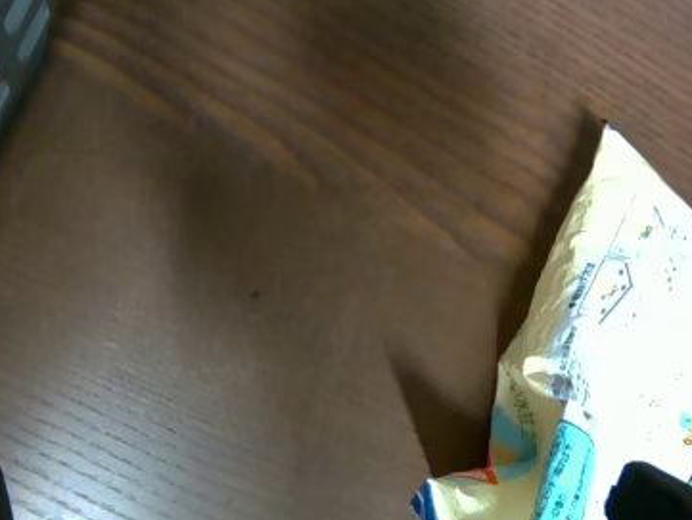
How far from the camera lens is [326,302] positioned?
0.895 ft

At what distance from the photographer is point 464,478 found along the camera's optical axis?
227 mm

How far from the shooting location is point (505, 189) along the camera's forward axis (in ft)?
0.978

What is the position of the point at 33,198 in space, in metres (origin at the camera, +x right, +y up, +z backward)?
(-0.128, 0.025, -0.247)

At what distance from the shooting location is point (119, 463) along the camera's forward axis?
246 millimetres

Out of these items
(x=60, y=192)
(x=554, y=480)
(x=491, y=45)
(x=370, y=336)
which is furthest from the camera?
(x=491, y=45)

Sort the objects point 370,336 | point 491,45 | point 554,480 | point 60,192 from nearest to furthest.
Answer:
point 554,480 → point 60,192 → point 370,336 → point 491,45

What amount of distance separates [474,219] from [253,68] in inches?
4.75

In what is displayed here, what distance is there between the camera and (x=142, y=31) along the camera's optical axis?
264 millimetres

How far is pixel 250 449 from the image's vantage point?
259mm

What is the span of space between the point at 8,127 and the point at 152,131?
0.058 metres

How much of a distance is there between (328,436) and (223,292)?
7.7cm

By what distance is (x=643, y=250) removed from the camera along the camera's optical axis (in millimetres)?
254

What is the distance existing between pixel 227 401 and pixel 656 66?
0.267 meters

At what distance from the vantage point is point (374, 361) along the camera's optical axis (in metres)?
0.275

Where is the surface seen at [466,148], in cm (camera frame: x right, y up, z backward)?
(5.5, 5.1, -29.5)

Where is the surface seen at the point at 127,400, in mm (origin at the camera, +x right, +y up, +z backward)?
(-90, -58, -249)

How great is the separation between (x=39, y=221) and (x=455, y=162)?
0.184m

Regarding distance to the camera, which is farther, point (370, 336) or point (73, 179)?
point (370, 336)

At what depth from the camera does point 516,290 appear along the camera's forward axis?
0.295 metres

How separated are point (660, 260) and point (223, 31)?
0.674ft

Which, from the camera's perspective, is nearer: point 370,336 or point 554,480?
point 554,480

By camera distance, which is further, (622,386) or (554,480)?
(622,386)
